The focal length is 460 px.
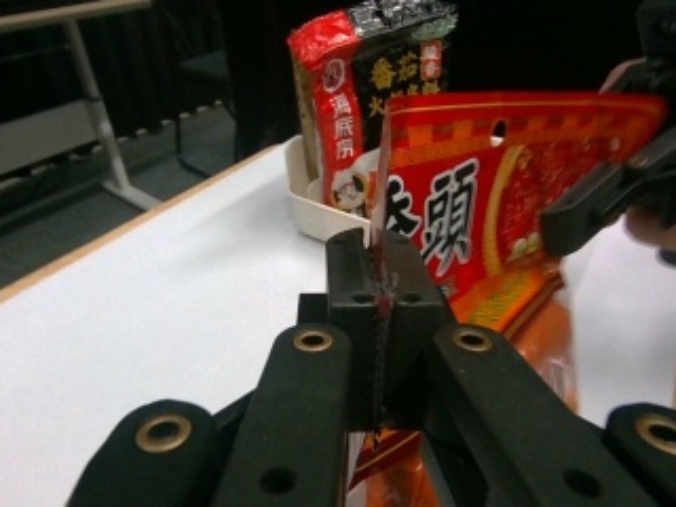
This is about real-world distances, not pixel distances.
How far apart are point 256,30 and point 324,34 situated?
45.78 inches

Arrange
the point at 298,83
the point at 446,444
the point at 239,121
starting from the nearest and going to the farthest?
1. the point at 446,444
2. the point at 298,83
3. the point at 239,121

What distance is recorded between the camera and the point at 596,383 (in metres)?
0.33

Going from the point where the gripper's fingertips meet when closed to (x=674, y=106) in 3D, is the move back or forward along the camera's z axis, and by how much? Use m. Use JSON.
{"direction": "forward", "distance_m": 0.101}

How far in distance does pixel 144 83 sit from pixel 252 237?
85.65 inches

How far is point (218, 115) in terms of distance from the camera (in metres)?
2.59

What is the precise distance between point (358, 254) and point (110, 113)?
8.204ft

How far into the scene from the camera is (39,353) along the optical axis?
0.35 meters

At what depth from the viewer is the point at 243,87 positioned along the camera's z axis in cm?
153.1

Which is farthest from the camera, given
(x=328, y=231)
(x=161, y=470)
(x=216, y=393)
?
(x=328, y=231)

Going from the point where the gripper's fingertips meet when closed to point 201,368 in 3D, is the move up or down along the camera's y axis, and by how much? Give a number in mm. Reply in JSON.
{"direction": "down", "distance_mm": 80}

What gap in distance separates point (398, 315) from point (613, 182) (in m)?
0.15

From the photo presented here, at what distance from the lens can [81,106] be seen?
64.18 inches

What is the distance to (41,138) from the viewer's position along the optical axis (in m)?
1.57

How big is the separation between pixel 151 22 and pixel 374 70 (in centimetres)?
222.5

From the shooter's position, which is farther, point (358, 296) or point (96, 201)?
point (96, 201)

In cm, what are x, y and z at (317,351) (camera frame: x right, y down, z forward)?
(-0.3, 1.5, 6.8)

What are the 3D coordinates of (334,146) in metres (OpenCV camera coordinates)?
(-0.003, -0.095, 0.407)

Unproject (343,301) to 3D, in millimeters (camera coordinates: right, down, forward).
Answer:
(1, 8, 81)

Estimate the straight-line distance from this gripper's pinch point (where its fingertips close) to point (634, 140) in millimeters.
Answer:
171

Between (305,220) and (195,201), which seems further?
(195,201)

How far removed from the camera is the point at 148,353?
0.35 meters

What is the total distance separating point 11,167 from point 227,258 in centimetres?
152.2

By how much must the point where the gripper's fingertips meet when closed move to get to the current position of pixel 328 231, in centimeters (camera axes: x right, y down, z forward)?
(-1.6, -2.8, 33.3)

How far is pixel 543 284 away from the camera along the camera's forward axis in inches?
7.23

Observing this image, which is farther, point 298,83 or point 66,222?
point 66,222

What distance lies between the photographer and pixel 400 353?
0.08 metres
